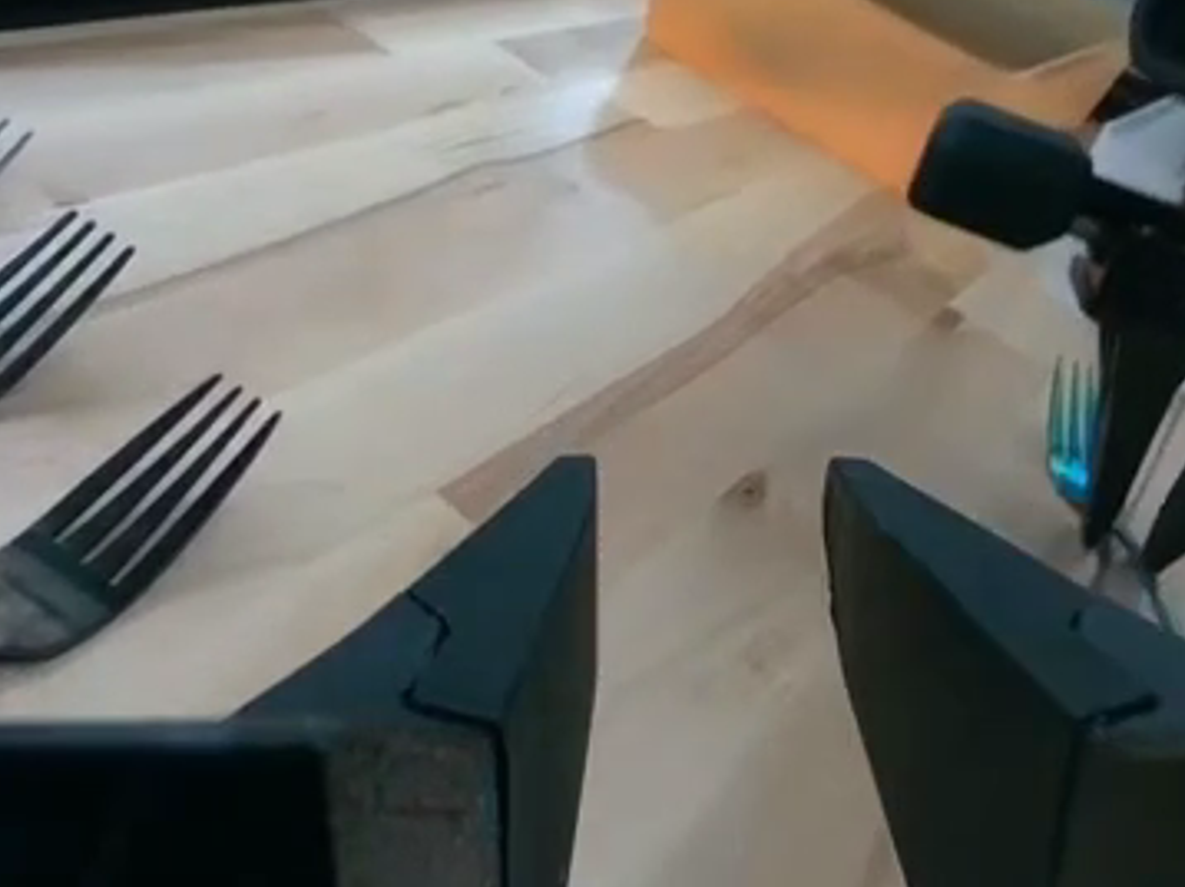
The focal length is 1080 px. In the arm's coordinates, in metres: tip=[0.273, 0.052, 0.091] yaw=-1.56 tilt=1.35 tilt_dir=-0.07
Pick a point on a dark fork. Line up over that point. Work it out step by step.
Dark fork: at (47, 590)
Spot straight below the gripper: below the image
Error right in the image ≈ -0.083 m
Error up in the image ≈ 0.052 m
Image right, in the arm's axes = (cos(yaw), sin(yaw)) = (cos(-1.56), sin(-1.56)) = (0.011, -1.000)
Image up, in the arm's axes = (-sin(yaw), cos(yaw)) = (1.000, 0.011)
Move = error right × image right + error up × image up = -0.083 × (0.011, -1.000) + 0.052 × (1.000, 0.011) = (0.051, 0.084) m
New position = tip + move = (0.273, 0.052) + (0.051, 0.084) = (0.324, 0.136) m
Length of the move = √(0.051² + 0.084²) = 0.098 m
Already lined up (within 0.02 m)? 0.098 ≥ 0.02, so no
